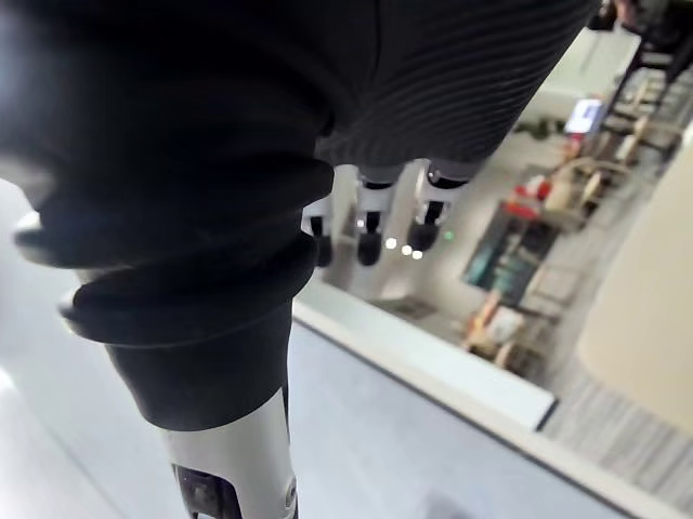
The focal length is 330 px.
nearer of point (318, 422) and point (548, 48) = Point (548, 48)
distant one of point (300, 317), point (282, 364) = Point (300, 317)
point (428, 225) camera distance = 16 cm
point (319, 428) depth value = 56 cm
point (249, 479) distance to camera = 8 cm
